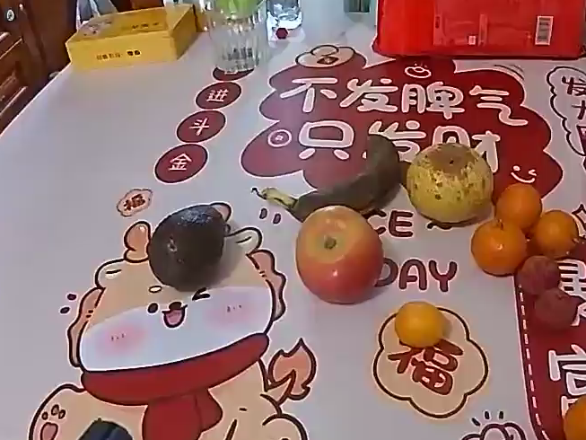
Question: In a Ken Burns effect going from the red apple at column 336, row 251 to the dark avocado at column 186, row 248, does the view drift left or right?
Answer: Left

Question: If a detector's box slid from the red apple onto the dark avocado by mistake, did it slide left or right?
Answer: Left

